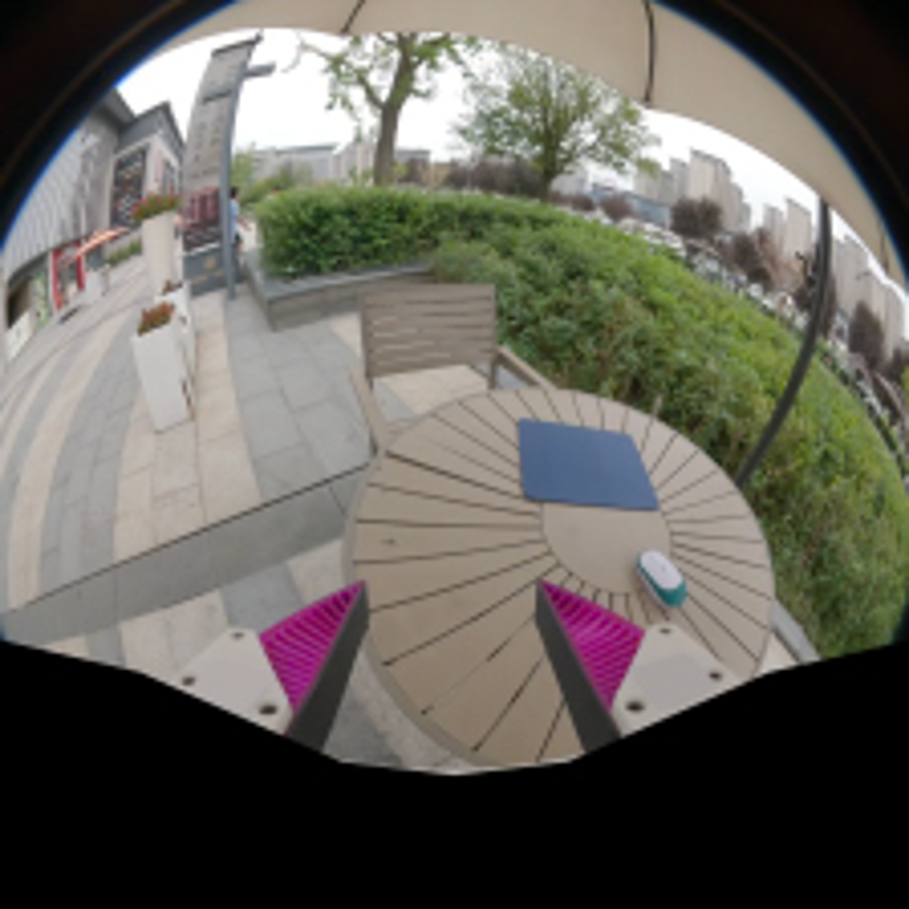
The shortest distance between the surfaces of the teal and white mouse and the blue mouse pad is 0.104m.
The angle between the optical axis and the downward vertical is 48 degrees.
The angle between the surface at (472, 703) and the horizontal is 0 degrees.
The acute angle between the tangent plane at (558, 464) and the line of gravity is 90 degrees.
